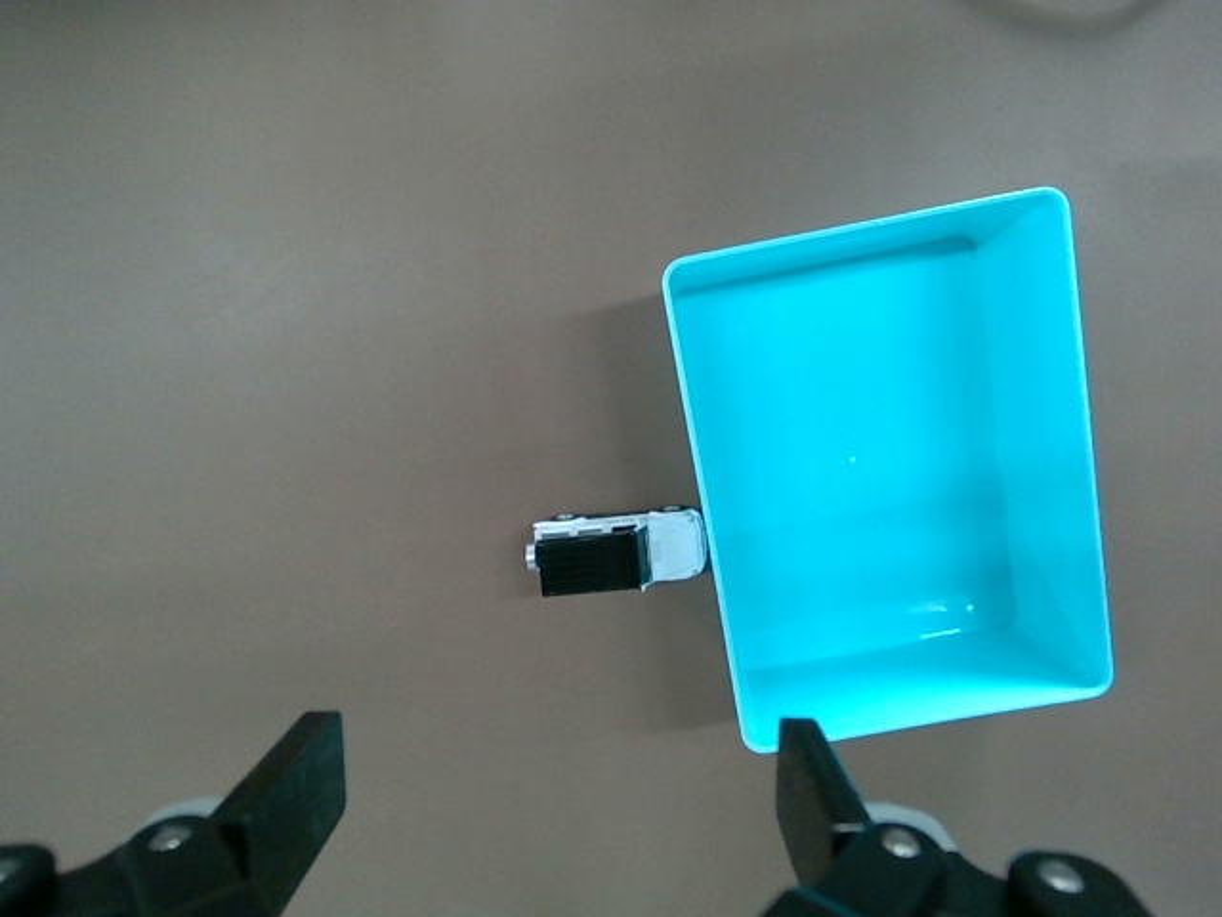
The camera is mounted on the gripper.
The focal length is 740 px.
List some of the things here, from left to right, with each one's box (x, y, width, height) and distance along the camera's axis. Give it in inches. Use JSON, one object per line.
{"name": "white toy car", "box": [525, 506, 183, 90], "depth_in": 20.3}
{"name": "blue plastic bin", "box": [663, 189, 450, 562], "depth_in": 21.7}

